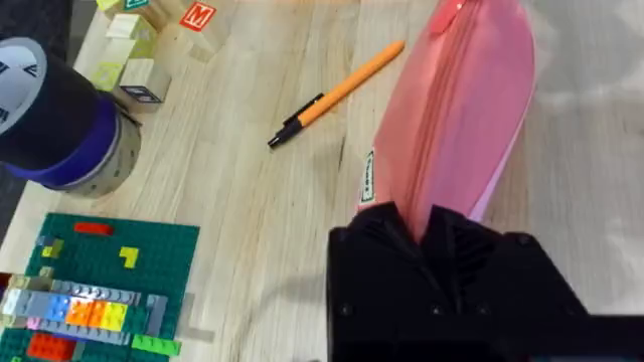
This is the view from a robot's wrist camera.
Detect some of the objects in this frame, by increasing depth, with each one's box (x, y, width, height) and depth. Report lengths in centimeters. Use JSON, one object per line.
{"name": "bright green lego brick", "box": [132, 335, 49, 21], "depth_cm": 22.3}
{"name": "bright green lego brick", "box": [122, 306, 28, 28], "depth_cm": 22.9}
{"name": "yellow lego brick", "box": [101, 303, 27, 29], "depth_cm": 23.1}
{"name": "gray lego brick", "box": [38, 320, 93, 25], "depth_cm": 23.4}
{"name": "orange lego brick", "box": [88, 301, 20, 27], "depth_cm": 23.4}
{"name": "gray lego brick", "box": [146, 295, 22, 42], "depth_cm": 23.5}
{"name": "gray lego brick", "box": [51, 280, 90, 25], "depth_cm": 23.5}
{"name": "orange lego brick", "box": [65, 297, 29, 29], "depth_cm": 23.5}
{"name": "gray lego brick", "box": [15, 291, 38, 27], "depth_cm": 23.7}
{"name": "green lego baseplate", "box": [0, 213, 199, 149], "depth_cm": 30.1}
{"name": "yellow lego brick", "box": [120, 246, 19, 22], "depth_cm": 30.3}
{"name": "orange pen", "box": [268, 41, 138, 107], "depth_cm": 30.6}
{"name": "red lego brick", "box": [74, 222, 40, 14], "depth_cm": 31.5}
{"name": "wooden alphabet block", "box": [120, 59, 51, 45], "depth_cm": 33.4}

